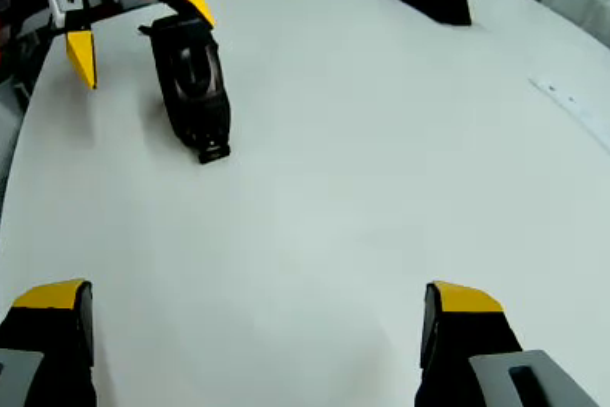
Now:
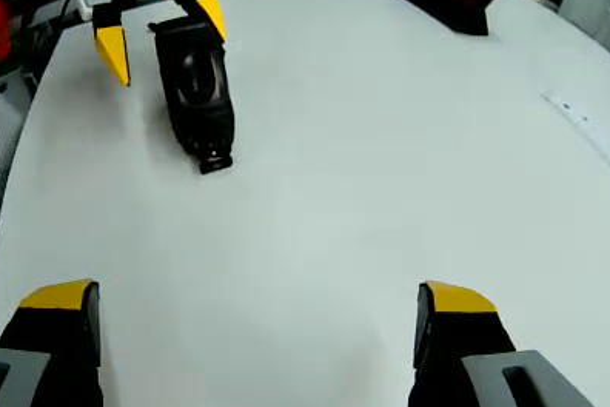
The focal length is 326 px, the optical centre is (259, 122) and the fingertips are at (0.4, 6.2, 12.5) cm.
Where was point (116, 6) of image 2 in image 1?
[89, 13]
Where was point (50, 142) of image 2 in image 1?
[47, 143]
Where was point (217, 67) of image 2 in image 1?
[213, 59]
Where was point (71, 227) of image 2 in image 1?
[72, 224]
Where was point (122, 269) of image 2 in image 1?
[118, 268]
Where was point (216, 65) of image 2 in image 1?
[211, 58]
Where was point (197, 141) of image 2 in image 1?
[195, 132]
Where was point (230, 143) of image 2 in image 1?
[227, 132]
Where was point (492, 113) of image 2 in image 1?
[482, 100]
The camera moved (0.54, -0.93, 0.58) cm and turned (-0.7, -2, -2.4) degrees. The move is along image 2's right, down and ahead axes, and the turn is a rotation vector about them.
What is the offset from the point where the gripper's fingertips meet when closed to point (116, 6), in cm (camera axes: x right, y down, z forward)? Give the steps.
Match in image 1: (89, 13)
Lens distortion: too large to triangulate
Estimated depth ~ 23.4 cm
Right of the camera ~ -11.6 cm
Down from the camera ~ -9.3 cm
Offset = (right, down, depth) - fingertips = (-11.6, -9.3, 23.4) - (0.4, 6.2, 12.5) = (-12.0, -15.5, 10.9) cm
Between the fingers? no
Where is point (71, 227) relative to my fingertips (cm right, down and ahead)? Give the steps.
Match in image 1: (72, 224)
Lens distortion: too large to triangulate
Estimated depth ~ 19.0 cm
Right of the camera ~ -13.0 cm
Down from the camera ~ 7.3 cm
Offset = (right, down, depth) - fingertips = (-13.0, 7.3, 19.0) - (0.4, 6.2, 12.5) = (-13.4, 1.1, 6.5) cm
Between the fingers? no
